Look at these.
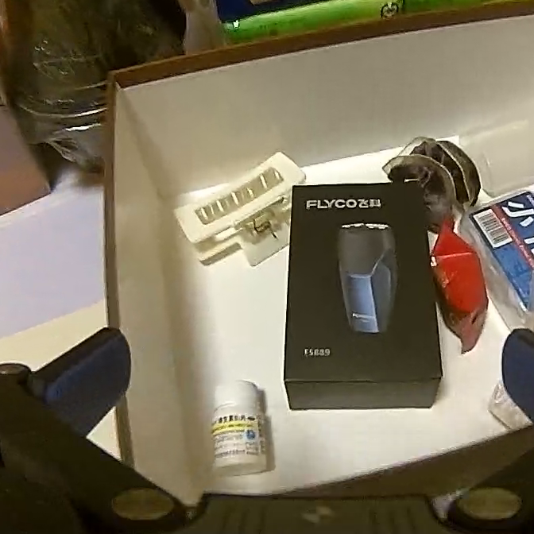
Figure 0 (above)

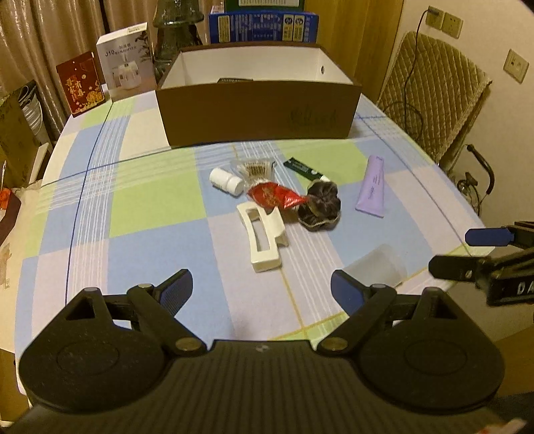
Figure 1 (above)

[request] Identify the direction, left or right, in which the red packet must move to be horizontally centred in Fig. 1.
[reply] right
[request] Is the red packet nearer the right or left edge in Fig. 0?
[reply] right
